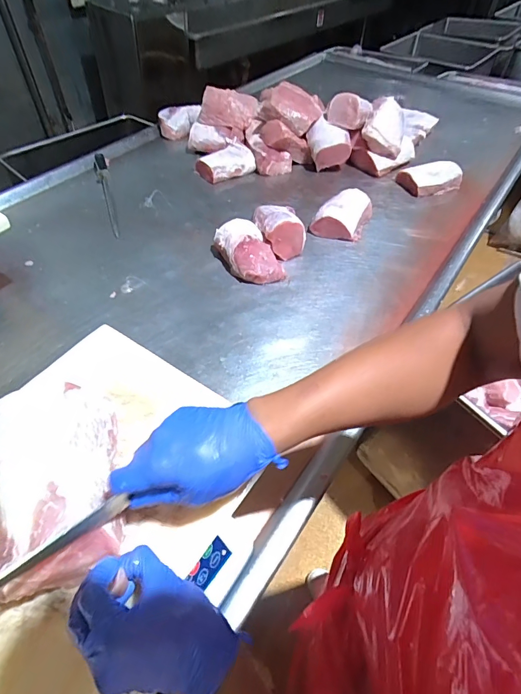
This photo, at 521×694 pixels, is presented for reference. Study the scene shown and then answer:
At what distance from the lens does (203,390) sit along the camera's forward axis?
19.25 inches

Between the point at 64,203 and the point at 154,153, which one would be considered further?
the point at 154,153

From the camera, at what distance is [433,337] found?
14.11 inches

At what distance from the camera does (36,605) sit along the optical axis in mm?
352

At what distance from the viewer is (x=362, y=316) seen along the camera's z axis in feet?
2.740

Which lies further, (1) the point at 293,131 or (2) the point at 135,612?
(1) the point at 293,131

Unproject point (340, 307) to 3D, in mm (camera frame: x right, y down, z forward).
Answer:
(174, -86, 854)

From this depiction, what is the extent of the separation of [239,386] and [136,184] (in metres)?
0.836

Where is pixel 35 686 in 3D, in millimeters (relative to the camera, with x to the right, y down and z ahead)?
(-182, 274, 317)

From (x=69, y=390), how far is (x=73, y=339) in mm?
415

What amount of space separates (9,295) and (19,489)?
2.203 ft

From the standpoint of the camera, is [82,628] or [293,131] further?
[293,131]

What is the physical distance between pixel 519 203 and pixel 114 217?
223.3cm

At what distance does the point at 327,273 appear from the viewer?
92.6 centimetres

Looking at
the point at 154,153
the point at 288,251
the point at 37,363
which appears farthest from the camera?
the point at 154,153

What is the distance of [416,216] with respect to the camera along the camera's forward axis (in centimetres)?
109.2

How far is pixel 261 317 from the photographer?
832 mm

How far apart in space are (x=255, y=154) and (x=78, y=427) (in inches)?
44.05

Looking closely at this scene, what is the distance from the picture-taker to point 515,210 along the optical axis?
225.4cm

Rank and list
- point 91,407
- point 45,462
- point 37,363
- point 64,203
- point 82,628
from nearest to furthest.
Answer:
point 82,628, point 45,462, point 91,407, point 37,363, point 64,203

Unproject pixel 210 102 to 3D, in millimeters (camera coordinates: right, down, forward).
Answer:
(-174, -846, 1357)

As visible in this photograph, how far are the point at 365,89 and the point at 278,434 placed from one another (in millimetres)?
2567

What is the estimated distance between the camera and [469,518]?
0.224m
